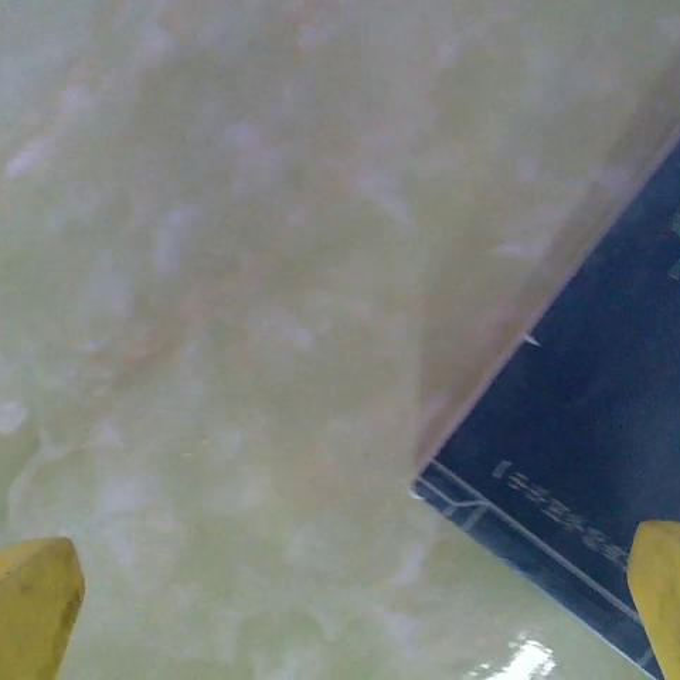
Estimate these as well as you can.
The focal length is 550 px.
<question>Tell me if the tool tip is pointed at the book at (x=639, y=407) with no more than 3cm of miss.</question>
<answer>no</answer>
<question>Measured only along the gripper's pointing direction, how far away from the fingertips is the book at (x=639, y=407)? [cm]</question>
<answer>about 4cm</answer>
